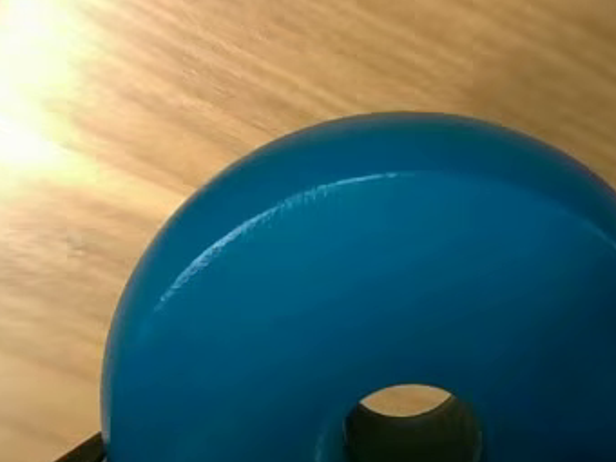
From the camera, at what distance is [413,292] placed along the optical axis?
7.1 centimetres

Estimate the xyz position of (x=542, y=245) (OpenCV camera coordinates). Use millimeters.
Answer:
(24, 1, 69)

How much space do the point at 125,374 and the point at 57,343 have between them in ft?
0.396

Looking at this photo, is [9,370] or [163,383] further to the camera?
[9,370]

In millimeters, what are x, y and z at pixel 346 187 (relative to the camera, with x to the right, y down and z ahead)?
(4, -4, 68)

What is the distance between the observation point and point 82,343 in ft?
0.618

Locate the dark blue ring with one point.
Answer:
[406,220]

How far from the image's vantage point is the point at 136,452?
0.080 m

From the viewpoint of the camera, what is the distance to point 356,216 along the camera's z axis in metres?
0.069

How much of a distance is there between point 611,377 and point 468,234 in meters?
0.023

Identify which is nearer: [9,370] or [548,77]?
[548,77]

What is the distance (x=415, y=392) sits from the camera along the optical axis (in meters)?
0.186

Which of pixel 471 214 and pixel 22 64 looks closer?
pixel 471 214

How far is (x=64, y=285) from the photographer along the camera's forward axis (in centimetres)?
18.3

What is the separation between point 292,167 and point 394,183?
1.1 cm

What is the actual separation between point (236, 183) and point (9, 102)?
0.373 ft

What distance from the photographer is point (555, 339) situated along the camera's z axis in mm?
72

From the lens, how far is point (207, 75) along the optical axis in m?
0.163
